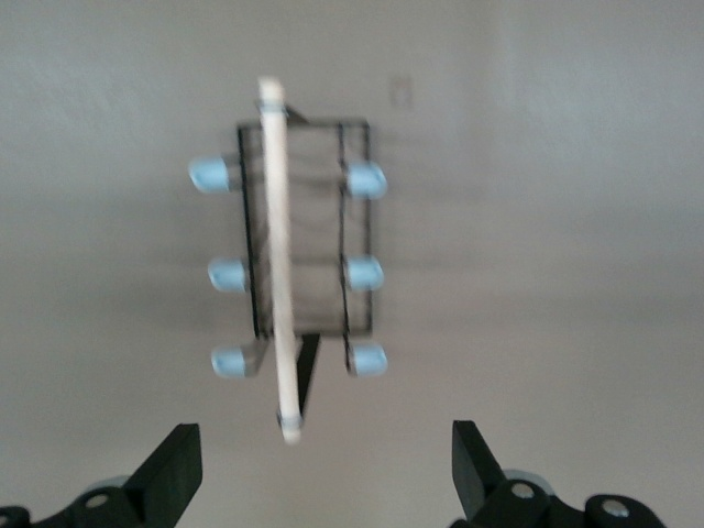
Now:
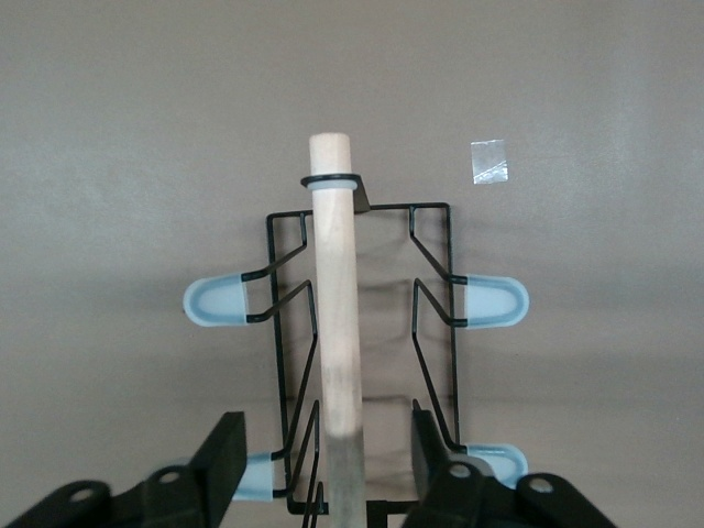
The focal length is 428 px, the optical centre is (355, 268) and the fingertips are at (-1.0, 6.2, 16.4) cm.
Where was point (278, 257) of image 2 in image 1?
[246, 157]
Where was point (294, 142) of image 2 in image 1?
[256, 67]
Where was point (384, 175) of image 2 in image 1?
[323, 97]
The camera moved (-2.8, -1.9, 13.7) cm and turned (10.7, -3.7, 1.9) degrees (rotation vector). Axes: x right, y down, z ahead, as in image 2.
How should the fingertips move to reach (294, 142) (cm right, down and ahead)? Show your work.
Match in image 1: (256, 67)
Lens distortion: small, but the shift is too small to rely on once the turn is undone
Depth by eye ~ 30.9 cm
Right of the camera = (x - centre x) * depth / focal length = (294 - 355) * 30.9 / 428 = -4.4 cm
Down from the camera = (y - centre y) * depth / focal length = (142 - 268) * 30.9 / 428 = -9.1 cm
From the fingertips = (right, down, depth) - fingertips = (-4.4, -9.1, 30.9) - (-1.0, 6.2, 16.4) = (-3.4, -15.3, 14.5) cm
Would closing now pinch that exact spot? no
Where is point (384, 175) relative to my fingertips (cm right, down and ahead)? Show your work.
Match in image 1: (323, 97)
Lens distortion: small
Corrected for the turn = (323, 97) rotated by (-10.7, 3.7, -1.9) degrees = (348, 185)
Shift in x = 348 - 384 = -36 px
Pixels from centre = 348 - 355 = -7 px
Depth = (focal length * move right - pixels from centre * move ahead) / shift = (428 * (-2.8) - (-7) * 13.7) / (-36) = (-1198.4 - (-95.9)) / (-36) = -1102.5 / (-36) = 30.6 cm
Right of the camera = (x - centre x) * depth / focal length = (384 - 355) * 30.6 / 428 = 2.1 cm
Down from the camera = (y - centre y) * depth / focal length = (175 - 268) * 30.6 / 428 = -6.6 cm
From the fingertips = (right, down, depth) - fingertips = (2.1, -6.6, 30.6) - (-1.0, 6.2, 16.4) = (3.1, -12.8, 14.2) cm
Would closing now pinch that exact spot? no
